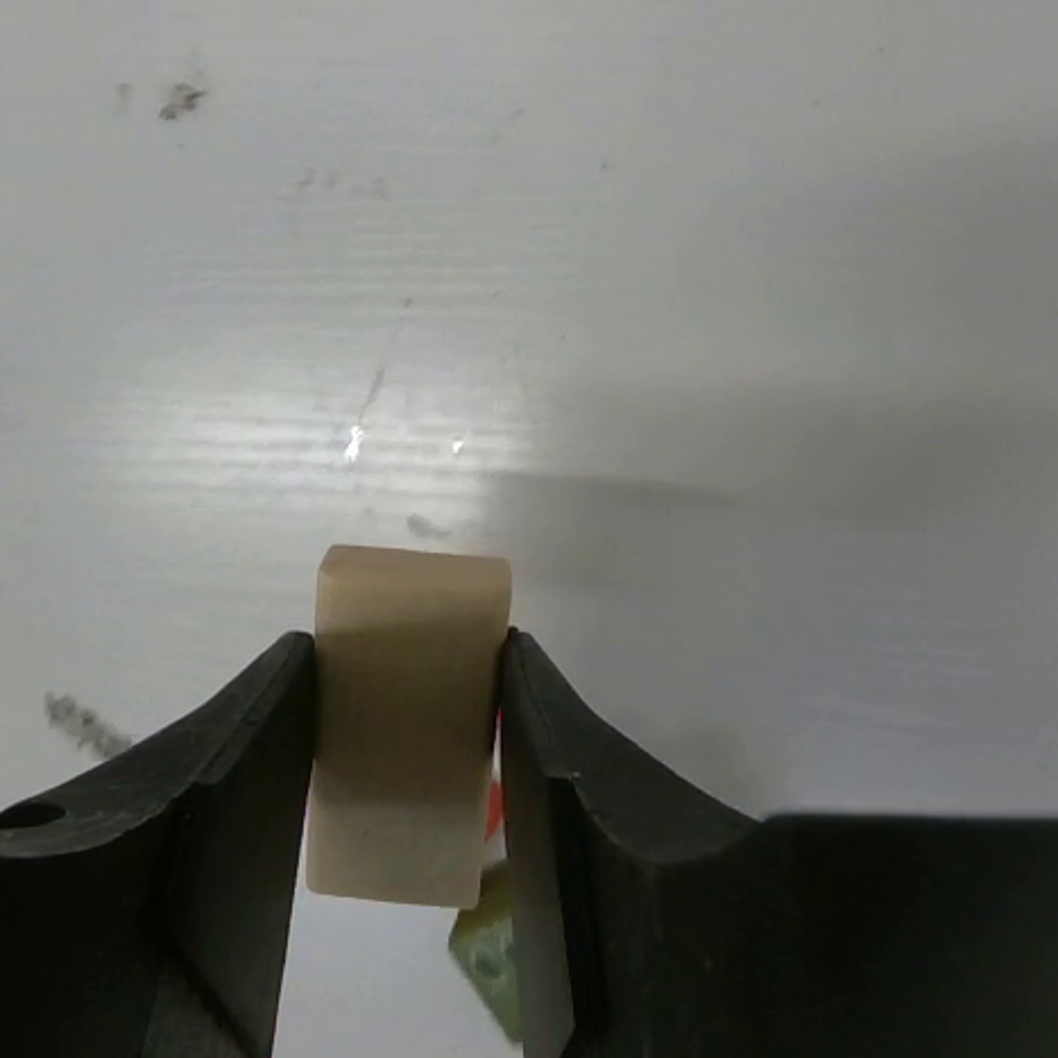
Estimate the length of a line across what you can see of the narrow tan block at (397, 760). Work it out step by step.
Physical size: about 5.9 cm
Endpoints: (385, 900), (417, 553)
Apparent size = sqrt((417 - 385)^2 + (900 - 553)^2) = 348 px
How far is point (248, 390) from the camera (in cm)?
21.9
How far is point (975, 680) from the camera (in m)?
0.19
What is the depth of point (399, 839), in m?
0.14
